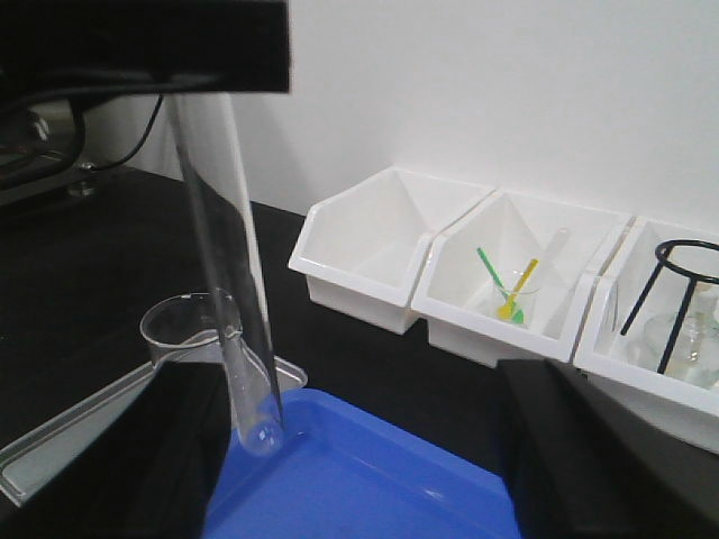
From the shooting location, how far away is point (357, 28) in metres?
0.740

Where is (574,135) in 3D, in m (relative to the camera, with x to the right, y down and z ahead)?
(0.249, -0.134, 0.634)

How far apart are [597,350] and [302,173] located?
0.535 m

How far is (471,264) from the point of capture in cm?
63.8

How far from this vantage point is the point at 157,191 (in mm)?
1057

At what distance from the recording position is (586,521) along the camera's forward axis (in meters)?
0.072

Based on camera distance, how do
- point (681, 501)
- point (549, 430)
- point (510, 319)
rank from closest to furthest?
point (681, 501) → point (549, 430) → point (510, 319)

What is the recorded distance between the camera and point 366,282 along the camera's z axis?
585mm

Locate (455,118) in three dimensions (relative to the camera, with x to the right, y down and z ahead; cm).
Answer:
(12.7, -17.2, 70.7)

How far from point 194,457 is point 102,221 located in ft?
3.036

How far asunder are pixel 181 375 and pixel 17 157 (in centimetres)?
99.6

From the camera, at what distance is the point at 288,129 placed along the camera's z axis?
86.9 centimetres

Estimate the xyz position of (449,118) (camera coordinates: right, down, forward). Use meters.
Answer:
(0.120, -0.173, 0.712)

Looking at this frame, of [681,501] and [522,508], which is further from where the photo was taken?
[522,508]

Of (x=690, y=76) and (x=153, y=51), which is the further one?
(x=690, y=76)

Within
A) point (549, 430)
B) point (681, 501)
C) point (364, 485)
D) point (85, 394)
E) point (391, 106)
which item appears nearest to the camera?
point (681, 501)

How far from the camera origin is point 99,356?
58.9 centimetres

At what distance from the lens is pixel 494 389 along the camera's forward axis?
0.360 ft

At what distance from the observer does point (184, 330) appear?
48.1 cm

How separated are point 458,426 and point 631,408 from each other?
0.478ft

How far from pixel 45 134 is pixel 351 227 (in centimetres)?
59.5

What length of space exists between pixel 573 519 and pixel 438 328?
0.488 metres

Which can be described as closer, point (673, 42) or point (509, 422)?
point (509, 422)
